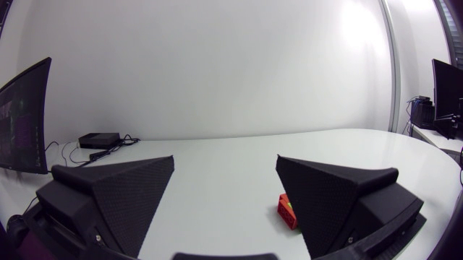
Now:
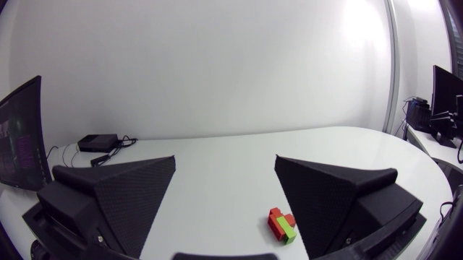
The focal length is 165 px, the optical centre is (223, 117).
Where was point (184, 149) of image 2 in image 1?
[186, 149]
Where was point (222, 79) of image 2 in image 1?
[226, 80]
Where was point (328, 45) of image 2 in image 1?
[327, 48]
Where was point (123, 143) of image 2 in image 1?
[124, 141]
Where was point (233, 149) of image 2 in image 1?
[237, 148]
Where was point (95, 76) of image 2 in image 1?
[102, 74]
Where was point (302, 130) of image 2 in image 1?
[306, 132]
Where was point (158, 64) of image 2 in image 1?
[164, 64]
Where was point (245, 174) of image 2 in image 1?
[250, 168]
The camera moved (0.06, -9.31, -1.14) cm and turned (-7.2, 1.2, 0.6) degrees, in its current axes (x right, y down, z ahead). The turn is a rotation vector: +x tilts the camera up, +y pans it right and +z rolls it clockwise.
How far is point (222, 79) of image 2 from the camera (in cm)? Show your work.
Match in image 1: (226, 80)
Lens distortion: small
Without the rotation = (226, 80) rotated by (7.2, -1.2, -0.6) degrees = (222, 57)
Parallax in y = 57 - 79 = -22 px
Pixels from centre = 57 - 117 = -60 px
Depth = (focal length * move down - pixels from centre * move ahead) / parallax = (165 * (-9.31) - (-60) * (-1.14)) / (-22) = (-1536.15 - 68.4) / (-22) = -1604.55 / (-22) = 72.9 cm
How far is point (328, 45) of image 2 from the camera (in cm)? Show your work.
Match in image 1: (327, 48)
Lens distortion: too large to triangulate
Depth by eye ≈ 70.1 cm
